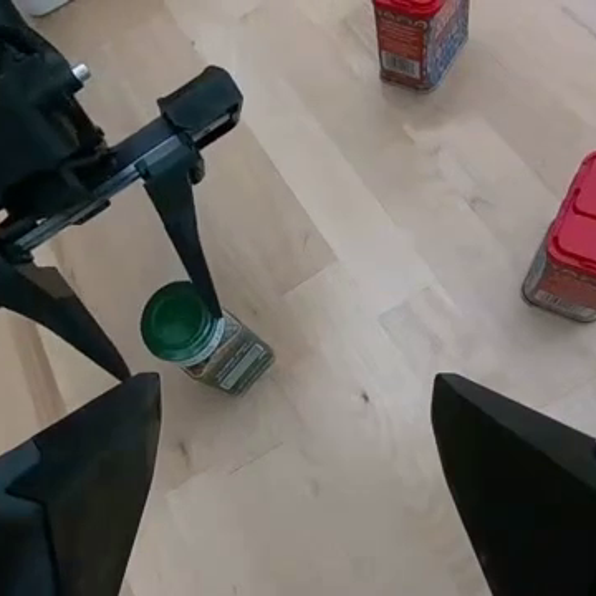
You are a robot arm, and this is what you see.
After a horizontal flip (left swapped with right), which half of the image would the green lid be in, right or left?
right
Would a gripper entering from the left border of the photo reach the green lid sooner than one entering from the right border?
yes
